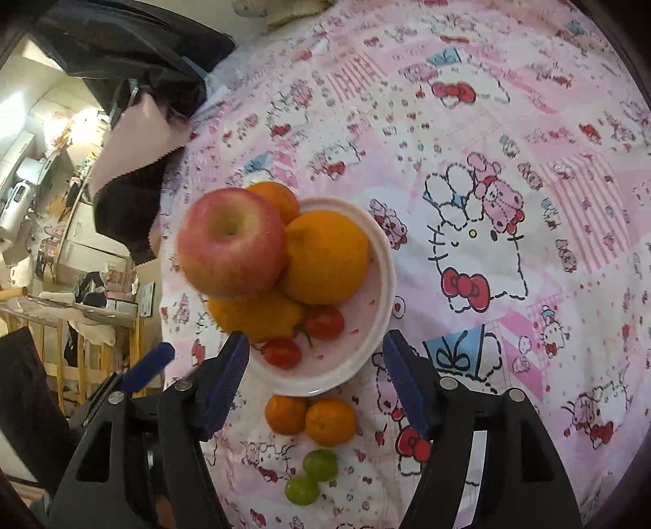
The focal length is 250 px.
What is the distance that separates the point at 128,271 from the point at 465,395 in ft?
8.464

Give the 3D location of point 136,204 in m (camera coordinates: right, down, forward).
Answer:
(-0.387, -0.143, 0.431)

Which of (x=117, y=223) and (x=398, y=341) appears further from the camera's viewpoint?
(x=117, y=223)

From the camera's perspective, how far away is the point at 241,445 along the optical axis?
23.9 cm

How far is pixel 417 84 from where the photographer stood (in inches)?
8.89

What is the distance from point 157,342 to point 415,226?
1.677 m

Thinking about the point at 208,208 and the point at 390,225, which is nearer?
the point at 208,208

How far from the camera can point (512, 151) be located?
6.06 inches

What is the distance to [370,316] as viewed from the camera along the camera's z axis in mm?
207

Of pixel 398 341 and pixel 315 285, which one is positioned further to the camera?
pixel 315 285

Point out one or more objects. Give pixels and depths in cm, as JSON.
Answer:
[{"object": "pink cartoon-print cloth", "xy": [509, 163], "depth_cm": 15.7}, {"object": "red-yellow apple", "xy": [232, 242], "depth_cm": 15.0}]

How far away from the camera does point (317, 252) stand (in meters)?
0.189

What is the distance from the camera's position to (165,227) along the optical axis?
45.7cm

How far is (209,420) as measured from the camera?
0.214 feet

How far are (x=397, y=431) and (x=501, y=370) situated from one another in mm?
96

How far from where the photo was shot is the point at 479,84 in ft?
0.577

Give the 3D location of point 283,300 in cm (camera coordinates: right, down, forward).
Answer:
(-2.8, 2.7, 22.3)

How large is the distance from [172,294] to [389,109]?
1.459 ft
